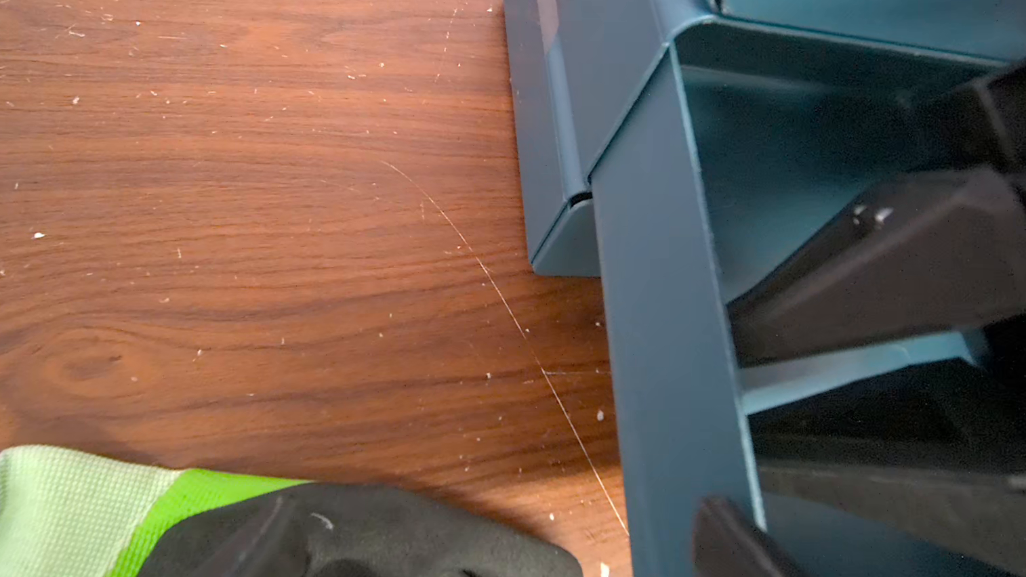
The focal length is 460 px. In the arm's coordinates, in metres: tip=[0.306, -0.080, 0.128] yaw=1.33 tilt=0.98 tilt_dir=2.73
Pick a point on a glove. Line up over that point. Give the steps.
Glove: at (91, 536)
Where the gripper would land: (438, 504)
Gap right in the image ≈ -0.119 m
Gap up in the image ≈ -0.009 m
Image right, in the arm's axes = (cos(yaw), sin(yaw)) = (cos(1.33), sin(1.33)) = (0.238, 0.971)
Image up, in the arm's axes = (-sin(yaw), cos(yaw)) = (-0.971, 0.238)
Move = gap right * image right + gap up * image up = -0.119 * (0.238, 0.971) + (-0.009) * (-0.971, 0.238) = (-0.020, -0.118) m
Goal = tip + move = (0.306, -0.080) + (-0.020, -0.118) = (0.286, -0.198) m
Length of the move = sqrt((-0.020)^2 + (-0.118)^2) = 0.120 m
Already lined up (within 0.02 m)? 0.120 >= 0.02, so no
